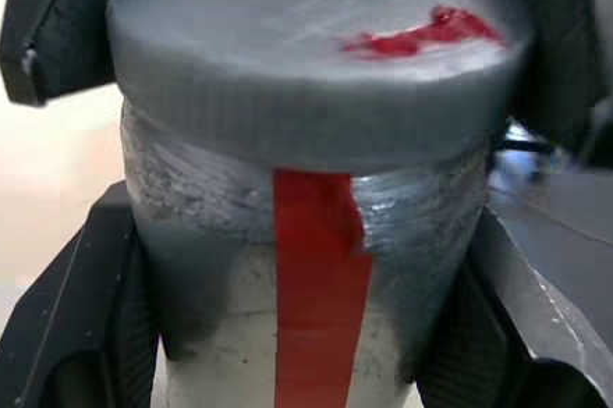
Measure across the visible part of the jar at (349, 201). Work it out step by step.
Real span ≈ 4.2 cm
Opposite edges: (131, 201), (482, 201)
Span in pixels = 482 - 131 = 351 px
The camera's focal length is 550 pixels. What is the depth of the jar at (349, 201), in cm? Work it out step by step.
Distance from the camera = focal length × real span / span in pixels = 550 × 4.2 / 351 = 6.6 cm
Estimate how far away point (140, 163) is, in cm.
6.4
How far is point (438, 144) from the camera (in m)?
0.054
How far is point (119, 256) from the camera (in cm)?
6.8
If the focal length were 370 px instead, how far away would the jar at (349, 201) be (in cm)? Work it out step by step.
Distance from the camera = focal length × real span / span in pixels = 370 × 4.2 / 351 = 4.4 cm
